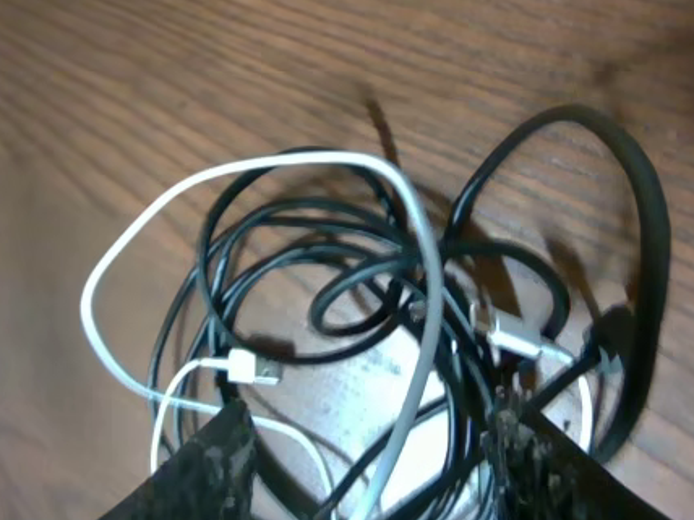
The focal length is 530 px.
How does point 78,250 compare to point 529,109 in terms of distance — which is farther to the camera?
point 78,250

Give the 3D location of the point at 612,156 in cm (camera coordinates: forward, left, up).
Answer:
(16.3, -8.4, 3.3)

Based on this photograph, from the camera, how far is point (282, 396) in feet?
0.81

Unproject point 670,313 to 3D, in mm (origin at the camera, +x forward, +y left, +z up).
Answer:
(162, -102, -17)

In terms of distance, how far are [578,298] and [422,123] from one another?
8.2 centimetres

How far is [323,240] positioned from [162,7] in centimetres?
13.3

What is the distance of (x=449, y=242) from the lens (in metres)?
0.19

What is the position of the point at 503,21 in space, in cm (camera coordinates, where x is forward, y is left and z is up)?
(17.1, -5.2, 7.9)

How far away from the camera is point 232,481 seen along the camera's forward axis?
80mm

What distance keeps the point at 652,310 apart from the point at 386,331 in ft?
0.31

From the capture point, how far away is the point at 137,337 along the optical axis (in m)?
0.29

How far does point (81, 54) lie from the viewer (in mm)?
273

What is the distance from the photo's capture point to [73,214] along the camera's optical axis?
30.0 centimetres

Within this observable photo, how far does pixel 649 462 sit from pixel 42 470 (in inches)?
14.79

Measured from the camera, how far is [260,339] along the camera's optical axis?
0.25 metres

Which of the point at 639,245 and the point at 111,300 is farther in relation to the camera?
the point at 111,300

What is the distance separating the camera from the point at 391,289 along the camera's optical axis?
0.20m

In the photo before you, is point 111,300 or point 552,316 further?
point 111,300

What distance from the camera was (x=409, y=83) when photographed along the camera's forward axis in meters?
0.19

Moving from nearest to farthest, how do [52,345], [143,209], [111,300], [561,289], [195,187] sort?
[561,289] < [195,187] < [143,209] < [111,300] < [52,345]

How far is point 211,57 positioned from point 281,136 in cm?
5.1

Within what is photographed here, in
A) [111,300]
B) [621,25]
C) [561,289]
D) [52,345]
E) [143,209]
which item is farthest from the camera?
[52,345]

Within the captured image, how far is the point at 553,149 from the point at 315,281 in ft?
0.36
